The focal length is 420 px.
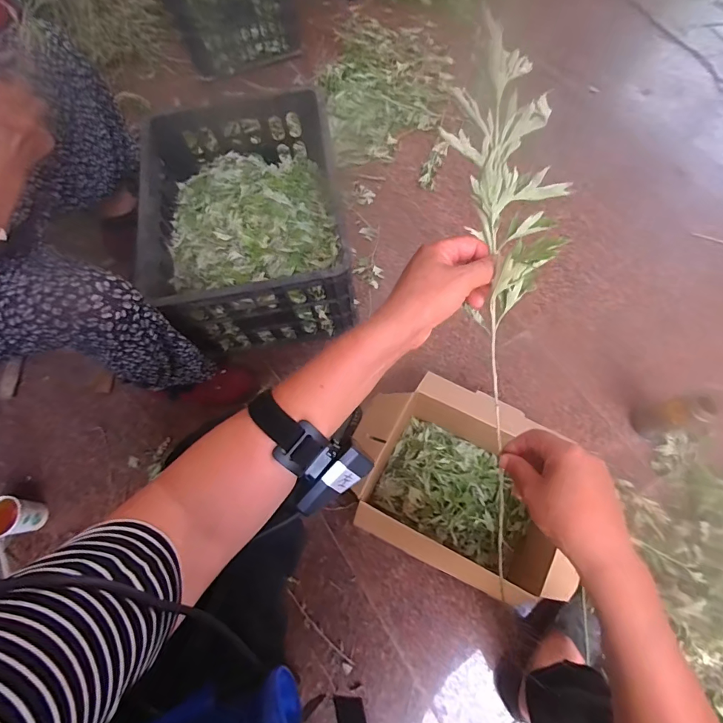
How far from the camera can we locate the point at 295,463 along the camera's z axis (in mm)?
312

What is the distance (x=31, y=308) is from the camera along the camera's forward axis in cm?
47.8

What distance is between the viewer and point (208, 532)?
0.293 metres

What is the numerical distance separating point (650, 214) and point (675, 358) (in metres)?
0.350

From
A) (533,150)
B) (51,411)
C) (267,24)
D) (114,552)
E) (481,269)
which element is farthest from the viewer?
(267,24)

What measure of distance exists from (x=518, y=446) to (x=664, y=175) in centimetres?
100.4

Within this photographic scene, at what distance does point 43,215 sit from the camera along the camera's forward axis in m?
0.601

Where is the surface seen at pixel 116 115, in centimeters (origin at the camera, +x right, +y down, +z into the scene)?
(-45.5, -45.6, 78.2)

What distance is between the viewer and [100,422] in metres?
0.880

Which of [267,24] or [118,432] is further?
[267,24]

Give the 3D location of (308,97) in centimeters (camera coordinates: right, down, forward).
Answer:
(-10.8, -53.9, 85.9)

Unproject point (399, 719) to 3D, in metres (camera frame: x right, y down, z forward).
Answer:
(0.062, 0.579, 0.681)

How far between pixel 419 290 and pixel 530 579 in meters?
0.631

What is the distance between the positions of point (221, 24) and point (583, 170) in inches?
38.45

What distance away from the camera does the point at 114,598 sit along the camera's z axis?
206mm

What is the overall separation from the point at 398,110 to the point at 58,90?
750 millimetres

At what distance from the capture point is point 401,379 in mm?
884

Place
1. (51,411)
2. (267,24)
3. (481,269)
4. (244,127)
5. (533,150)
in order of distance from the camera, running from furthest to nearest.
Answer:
1. (267,24)
2. (533,150)
3. (244,127)
4. (51,411)
5. (481,269)

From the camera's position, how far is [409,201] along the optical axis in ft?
3.382

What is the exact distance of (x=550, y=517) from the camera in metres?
0.320

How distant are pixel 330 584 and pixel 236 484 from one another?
0.530 metres

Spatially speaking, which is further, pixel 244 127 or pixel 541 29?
pixel 541 29
